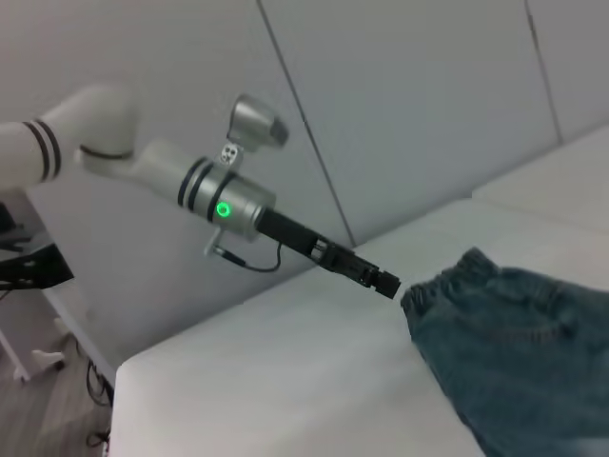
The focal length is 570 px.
Query: Which one is closer up, the point at 357,130 or the point at 29,20?
Result: the point at 29,20
Query: What is the depth value of the point at 259,86?
Result: about 811 mm
Query: What's the distance between the point at 562,244 and the point at 161,83?
Result: about 546 mm
